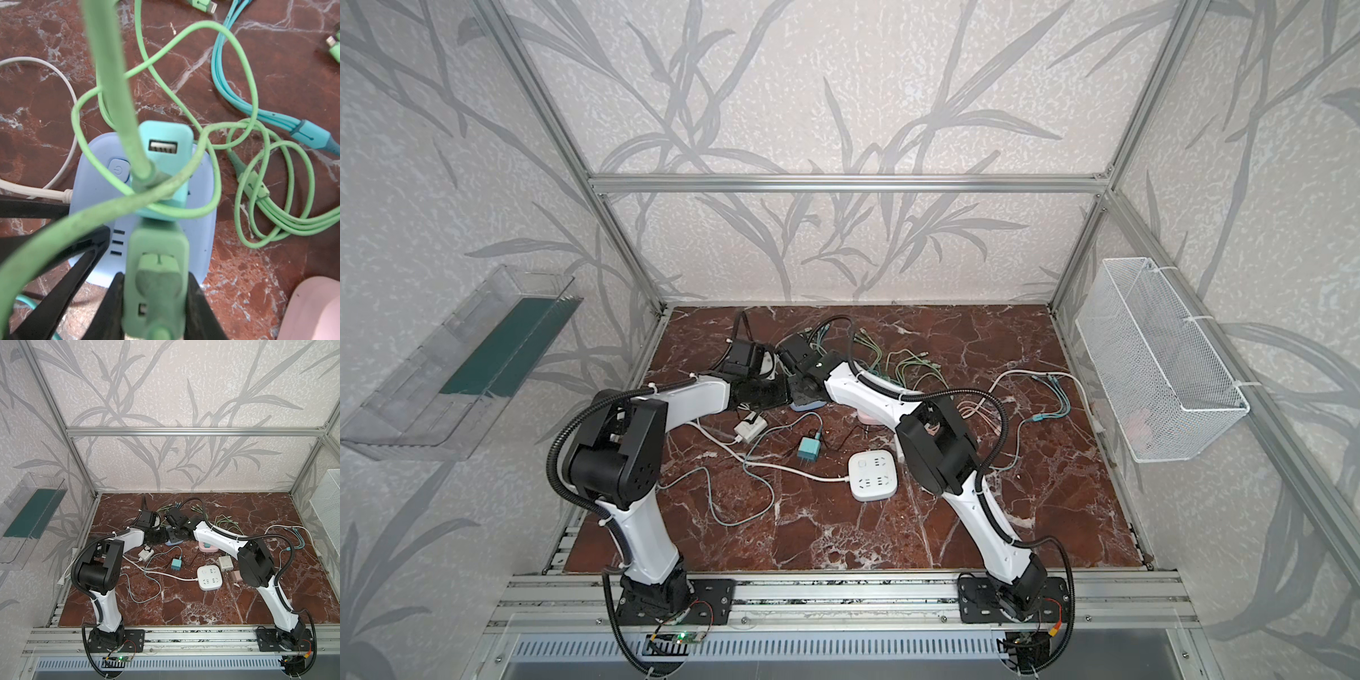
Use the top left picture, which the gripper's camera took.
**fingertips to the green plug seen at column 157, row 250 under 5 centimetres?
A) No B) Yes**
B)

